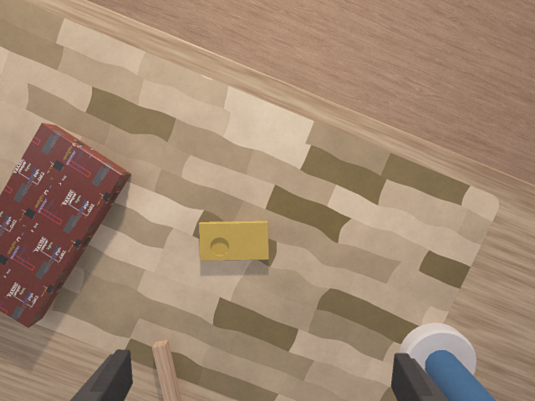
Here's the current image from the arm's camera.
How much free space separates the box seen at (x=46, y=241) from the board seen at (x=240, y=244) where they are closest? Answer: 101 mm
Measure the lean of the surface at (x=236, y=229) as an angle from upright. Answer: 90 deg
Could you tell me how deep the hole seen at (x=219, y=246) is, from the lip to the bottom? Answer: 3 mm
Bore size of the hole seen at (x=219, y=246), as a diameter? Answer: 23 mm
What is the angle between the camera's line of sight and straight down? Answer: 6 deg
